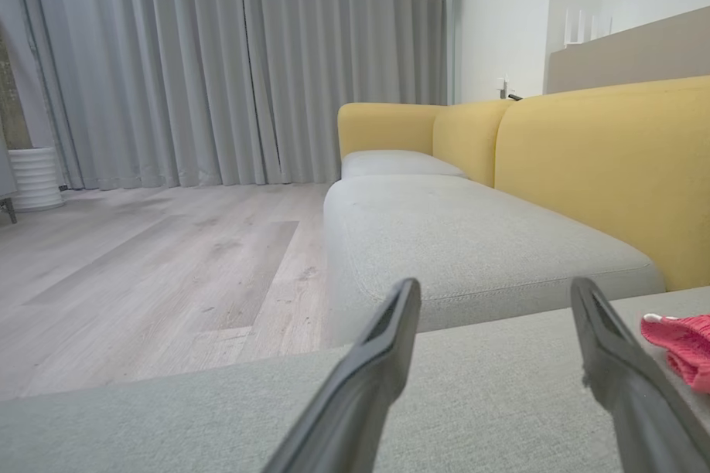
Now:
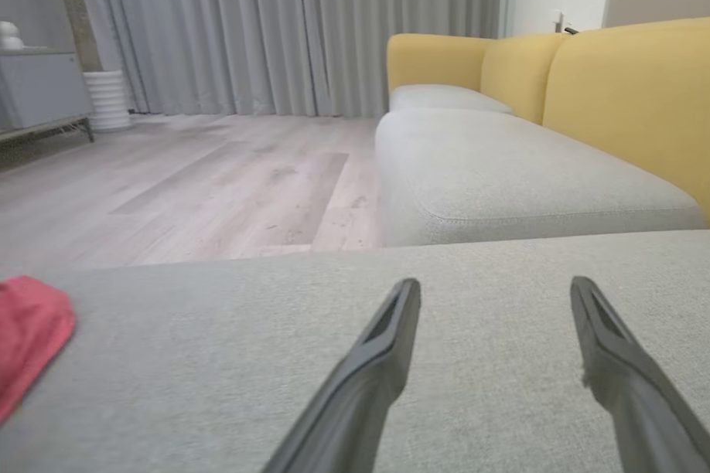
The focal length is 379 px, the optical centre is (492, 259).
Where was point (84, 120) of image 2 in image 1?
[7, 200]
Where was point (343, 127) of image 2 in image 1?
[294, 194]
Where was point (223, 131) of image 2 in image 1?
[163, 204]
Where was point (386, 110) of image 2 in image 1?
[338, 176]
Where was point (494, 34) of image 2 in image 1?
[443, 100]
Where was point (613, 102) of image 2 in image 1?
[560, 163]
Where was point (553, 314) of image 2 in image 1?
[508, 443]
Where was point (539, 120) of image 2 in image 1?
[491, 183]
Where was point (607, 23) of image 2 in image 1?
[548, 89]
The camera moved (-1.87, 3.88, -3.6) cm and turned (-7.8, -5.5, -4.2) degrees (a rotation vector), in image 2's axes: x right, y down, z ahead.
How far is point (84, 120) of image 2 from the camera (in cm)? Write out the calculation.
In image 1: (7, 200)
Lens distortion: too large to triangulate
Depth by eye ≈ 203.6 cm
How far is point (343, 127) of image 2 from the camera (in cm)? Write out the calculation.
In image 1: (294, 194)
Lens distortion: small
With the camera's turn undone = (294, 194) rotated by (7.8, 5.5, 4.2) degrees = (339, 130)
Disparity in x = 339 - 343 = -4 px, too small to triangulate
Depth by eye ≈ 284.8 cm
